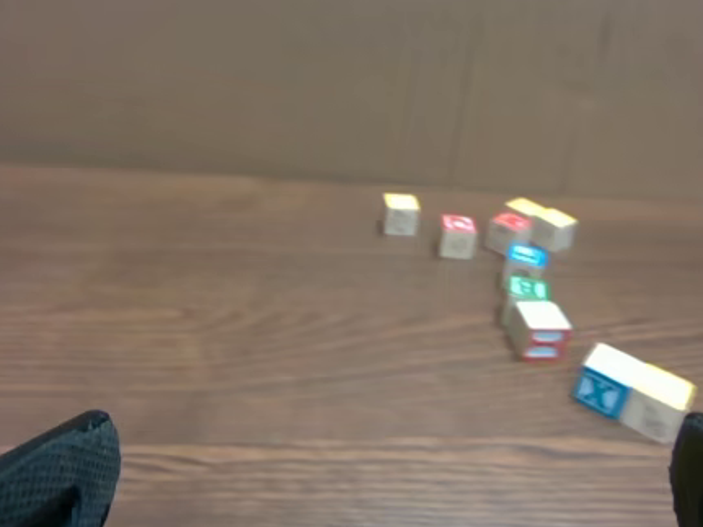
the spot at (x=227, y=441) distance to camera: 29.9 cm
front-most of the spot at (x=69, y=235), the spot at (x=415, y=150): The spot at (x=69, y=235)
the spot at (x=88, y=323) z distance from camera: 37.7 cm
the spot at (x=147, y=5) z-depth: 51.7 cm
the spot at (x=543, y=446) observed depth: 30.6 cm
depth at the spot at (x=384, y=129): 59.0 cm
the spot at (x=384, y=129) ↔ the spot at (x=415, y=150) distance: 4.4 cm
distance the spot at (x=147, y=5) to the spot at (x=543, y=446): 51.7 cm
